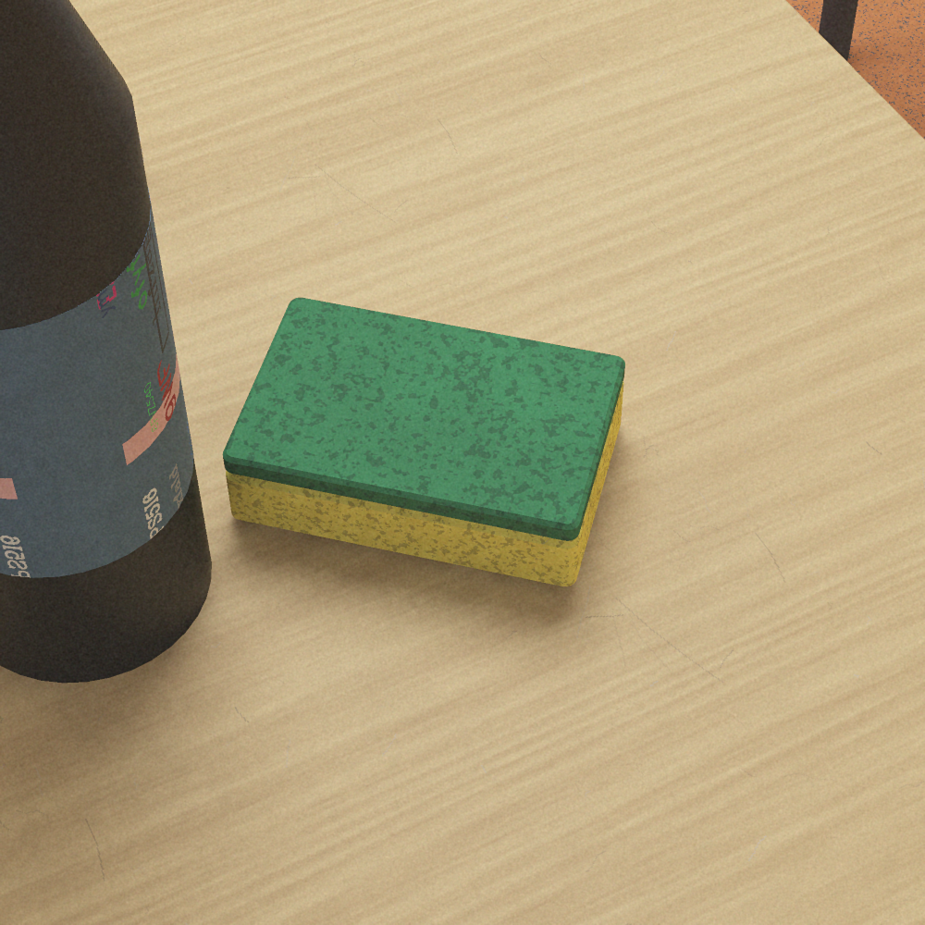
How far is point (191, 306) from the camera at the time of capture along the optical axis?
1.766 ft

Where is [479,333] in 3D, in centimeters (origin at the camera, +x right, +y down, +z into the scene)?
(0.4, -3.2, 49.7)

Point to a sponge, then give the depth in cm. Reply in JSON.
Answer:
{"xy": [427, 440], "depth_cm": 47.5}

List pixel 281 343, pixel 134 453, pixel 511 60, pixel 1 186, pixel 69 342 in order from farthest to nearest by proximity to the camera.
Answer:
pixel 511 60, pixel 281 343, pixel 134 453, pixel 69 342, pixel 1 186

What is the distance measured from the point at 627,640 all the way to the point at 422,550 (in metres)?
0.053

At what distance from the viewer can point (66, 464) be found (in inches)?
15.98

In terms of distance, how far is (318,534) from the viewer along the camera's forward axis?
0.485 metres

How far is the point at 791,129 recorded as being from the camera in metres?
0.582

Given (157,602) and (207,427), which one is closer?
(157,602)

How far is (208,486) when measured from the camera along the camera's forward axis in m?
0.499

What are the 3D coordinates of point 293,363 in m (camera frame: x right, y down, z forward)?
(-0.041, -0.024, 0.492)

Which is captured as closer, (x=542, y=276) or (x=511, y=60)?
(x=542, y=276)

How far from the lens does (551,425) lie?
478 millimetres

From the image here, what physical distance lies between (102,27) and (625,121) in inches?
6.38

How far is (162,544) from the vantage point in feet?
1.453

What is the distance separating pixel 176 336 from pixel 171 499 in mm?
103

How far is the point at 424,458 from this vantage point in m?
0.472

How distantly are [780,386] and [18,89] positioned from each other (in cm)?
23.6
